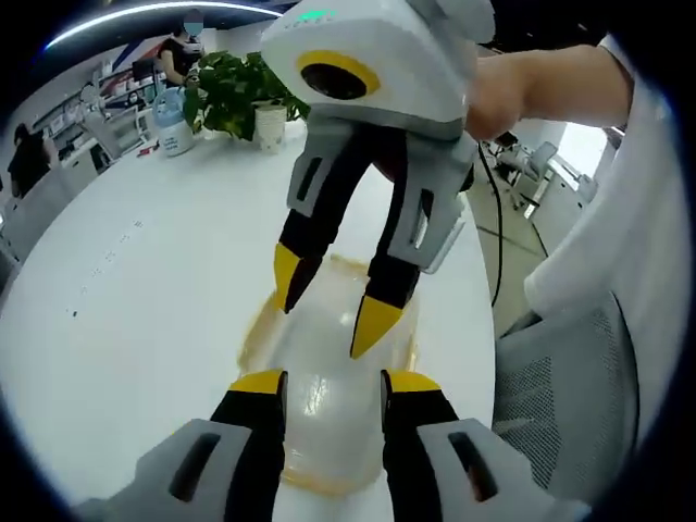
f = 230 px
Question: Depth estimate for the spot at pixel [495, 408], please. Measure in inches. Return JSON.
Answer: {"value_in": 8.1}

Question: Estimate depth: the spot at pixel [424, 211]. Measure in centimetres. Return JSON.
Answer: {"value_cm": 10.1}

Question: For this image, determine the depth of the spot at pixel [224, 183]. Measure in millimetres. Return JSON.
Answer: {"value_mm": 393}

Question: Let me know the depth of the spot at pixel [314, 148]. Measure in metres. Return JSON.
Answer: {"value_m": 0.120}

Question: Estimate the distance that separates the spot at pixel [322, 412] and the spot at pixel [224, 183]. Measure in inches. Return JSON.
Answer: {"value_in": 16.7}

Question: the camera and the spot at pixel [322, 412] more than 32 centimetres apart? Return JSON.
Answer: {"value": false}

